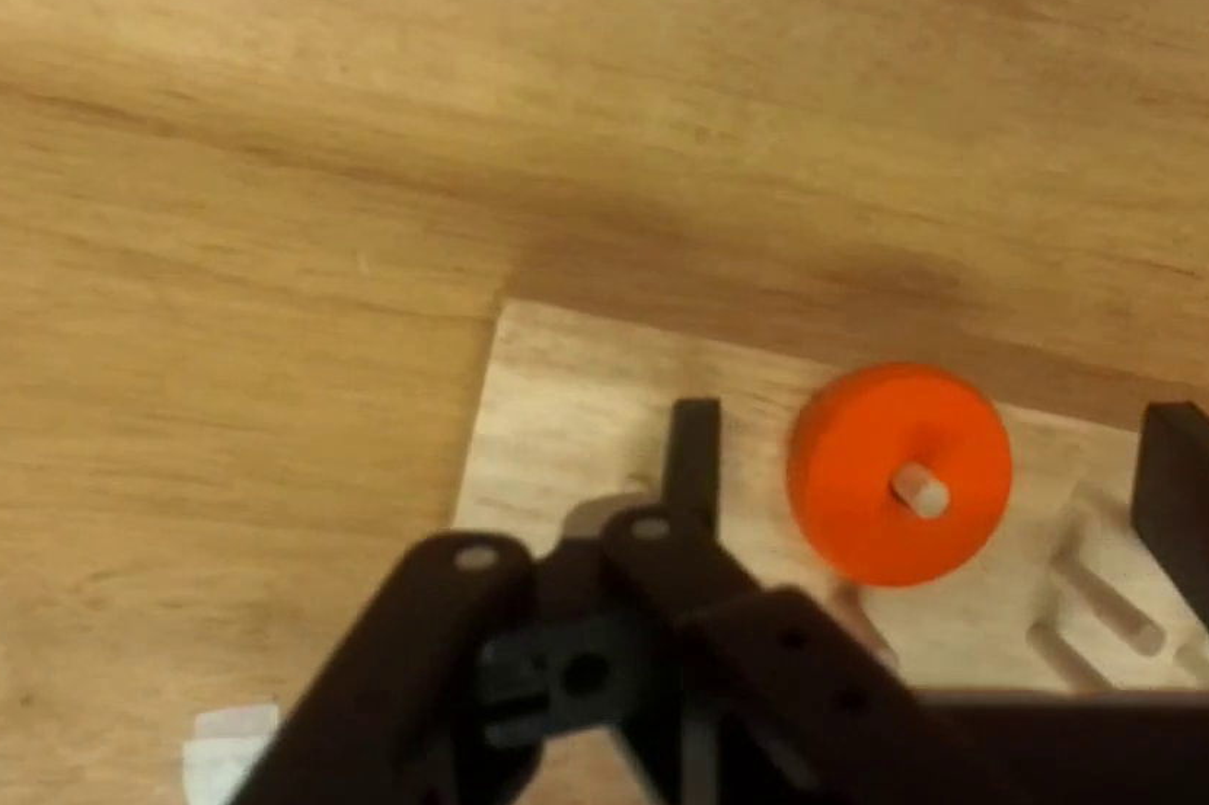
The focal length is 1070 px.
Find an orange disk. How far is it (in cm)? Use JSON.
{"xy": [855, 466], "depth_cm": 16.2}
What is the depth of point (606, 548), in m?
0.12
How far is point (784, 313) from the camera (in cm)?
17.9
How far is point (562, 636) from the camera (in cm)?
11.3
